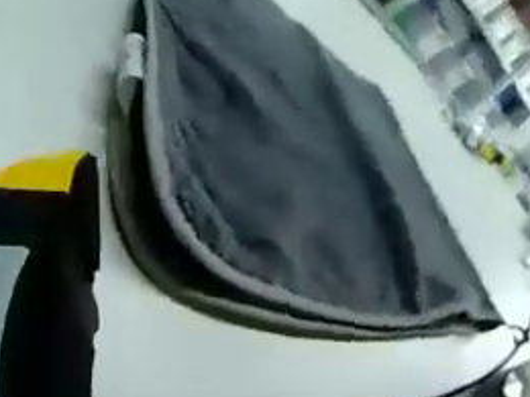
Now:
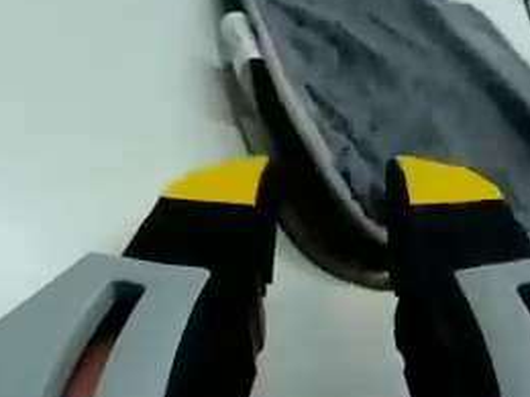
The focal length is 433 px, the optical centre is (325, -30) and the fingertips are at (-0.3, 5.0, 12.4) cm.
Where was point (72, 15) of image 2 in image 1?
out of view
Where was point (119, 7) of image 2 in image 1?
[46, 0]
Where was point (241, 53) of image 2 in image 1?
[125, 71]
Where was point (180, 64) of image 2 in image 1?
[84, 70]
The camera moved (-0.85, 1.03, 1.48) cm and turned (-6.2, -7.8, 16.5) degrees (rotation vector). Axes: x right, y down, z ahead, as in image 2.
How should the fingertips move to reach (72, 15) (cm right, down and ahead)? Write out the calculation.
Same point in image 1: out of view, so can't triangulate
Depth by eye ≈ 13.5 cm
Right of the camera ≈ -9.0 cm
Down from the camera ≈ 1.6 cm
From the fingertips = (right, down, depth) - fingertips = (-9.0, 1.6, 13.5) - (-0.3, 5.0, 12.4) = (-8.7, -3.4, 1.1) cm
Between the fingers? no
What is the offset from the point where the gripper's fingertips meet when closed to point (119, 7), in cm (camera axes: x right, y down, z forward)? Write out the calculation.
Same point in image 1: (46, 0)
Lens distortion: too large to triangulate
Depth by eye ≈ 15.8 cm
Right of the camera ≈ -8.2 cm
Down from the camera ≈ 1.5 cm
From the fingertips = (right, down, depth) - fingertips = (-8.2, 1.5, 15.8) - (-0.3, 5.0, 12.4) = (-7.9, -3.5, 3.4) cm
Between the fingers? no
